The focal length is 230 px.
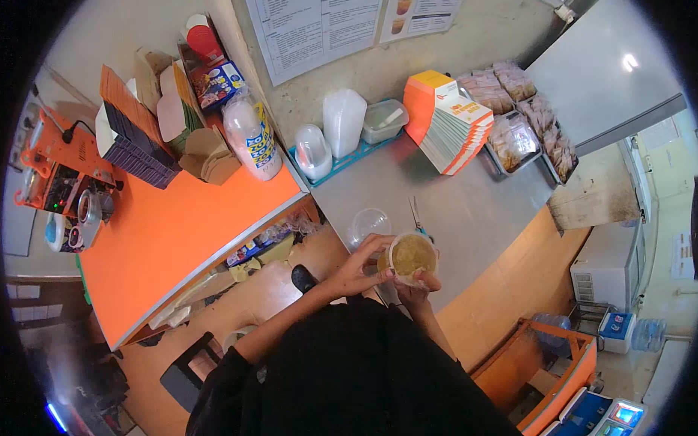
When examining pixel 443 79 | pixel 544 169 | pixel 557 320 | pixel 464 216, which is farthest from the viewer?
pixel 557 320

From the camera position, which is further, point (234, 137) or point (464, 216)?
point (464, 216)

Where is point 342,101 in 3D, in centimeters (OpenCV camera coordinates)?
(-1.5, -24.7, 44.5)

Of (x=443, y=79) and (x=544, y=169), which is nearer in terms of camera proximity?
(x=443, y=79)

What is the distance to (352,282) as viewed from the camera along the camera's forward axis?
37.1 cm

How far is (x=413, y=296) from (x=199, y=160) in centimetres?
62.9

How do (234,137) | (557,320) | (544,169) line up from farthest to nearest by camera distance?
(557,320), (544,169), (234,137)

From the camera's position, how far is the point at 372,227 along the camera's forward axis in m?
0.60

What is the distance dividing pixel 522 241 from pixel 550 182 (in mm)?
935

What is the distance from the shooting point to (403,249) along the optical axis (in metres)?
0.36

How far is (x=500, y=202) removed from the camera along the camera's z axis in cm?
64.8

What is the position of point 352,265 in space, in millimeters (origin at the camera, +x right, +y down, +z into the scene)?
(6, 80, 384)

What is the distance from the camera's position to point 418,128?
0.62 meters

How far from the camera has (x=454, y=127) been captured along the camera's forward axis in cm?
48.6

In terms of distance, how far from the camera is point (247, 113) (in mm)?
386

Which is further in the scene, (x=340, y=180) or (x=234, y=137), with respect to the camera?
(x=340, y=180)

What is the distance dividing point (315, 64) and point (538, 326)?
6.937ft

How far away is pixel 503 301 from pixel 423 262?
5.044ft

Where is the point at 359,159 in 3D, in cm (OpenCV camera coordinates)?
(3.0, -17.4, 67.6)

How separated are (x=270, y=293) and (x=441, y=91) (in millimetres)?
1320

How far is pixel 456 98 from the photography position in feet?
1.65

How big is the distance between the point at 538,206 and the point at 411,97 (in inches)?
25.34

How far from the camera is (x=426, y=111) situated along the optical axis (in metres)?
0.54
